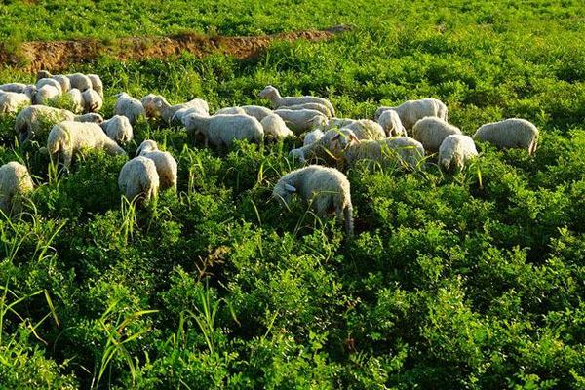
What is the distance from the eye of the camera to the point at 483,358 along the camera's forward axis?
15.9 ft

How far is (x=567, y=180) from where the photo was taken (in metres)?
8.09

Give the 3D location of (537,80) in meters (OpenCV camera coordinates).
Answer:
(4.85, -2.26, 12.83)

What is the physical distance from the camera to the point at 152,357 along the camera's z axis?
197 inches

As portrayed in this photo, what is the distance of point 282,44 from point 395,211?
30.2 ft

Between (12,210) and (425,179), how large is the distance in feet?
15.4

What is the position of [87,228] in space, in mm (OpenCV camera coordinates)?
(-2071, 339, 6551)

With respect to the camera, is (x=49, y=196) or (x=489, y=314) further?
(x=49, y=196)

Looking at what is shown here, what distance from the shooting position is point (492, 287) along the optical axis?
5914 millimetres

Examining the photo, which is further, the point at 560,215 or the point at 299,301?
the point at 560,215

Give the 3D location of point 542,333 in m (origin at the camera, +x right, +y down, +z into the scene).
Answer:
(2.02, 1.12, 5.24)

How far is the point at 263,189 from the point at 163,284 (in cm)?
214

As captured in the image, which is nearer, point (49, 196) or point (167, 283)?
point (167, 283)

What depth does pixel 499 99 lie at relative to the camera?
1193cm

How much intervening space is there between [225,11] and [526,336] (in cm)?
1661

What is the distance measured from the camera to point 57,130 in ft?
25.7

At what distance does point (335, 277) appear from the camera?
609 cm

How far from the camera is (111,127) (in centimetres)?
896

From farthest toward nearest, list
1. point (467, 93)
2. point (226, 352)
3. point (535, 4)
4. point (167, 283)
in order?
point (535, 4) → point (467, 93) → point (167, 283) → point (226, 352)

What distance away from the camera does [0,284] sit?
216 inches

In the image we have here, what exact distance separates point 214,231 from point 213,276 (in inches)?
23.5

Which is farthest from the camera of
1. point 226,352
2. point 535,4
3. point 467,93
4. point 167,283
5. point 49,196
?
point 535,4

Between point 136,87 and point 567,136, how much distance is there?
7.82 m
